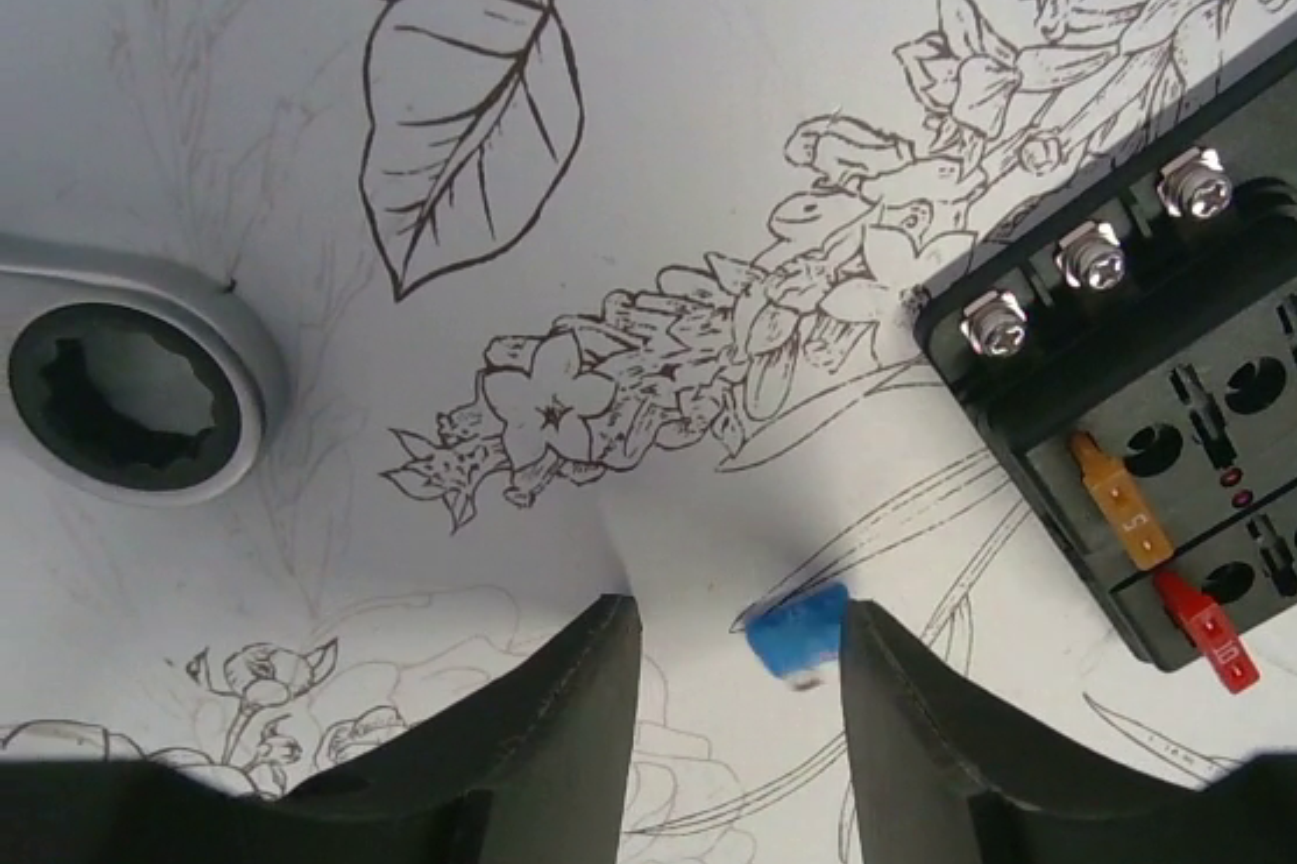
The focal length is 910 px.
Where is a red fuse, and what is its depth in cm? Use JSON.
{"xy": [1198, 613], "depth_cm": 12.7}
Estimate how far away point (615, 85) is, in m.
0.110
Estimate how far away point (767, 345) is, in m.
0.131
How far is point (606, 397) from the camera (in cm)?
13.3
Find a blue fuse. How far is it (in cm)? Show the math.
Pixel: (795, 636)
Opposite edges: (791, 601), (823, 666)
Size in the image = √((823 - 791)² + (666 - 601)²) = 72 px
Real size ≈ 1.3 cm
Depth = focal length × real size / size in the image = 910 × 1.3 / 72 = 16.4 cm
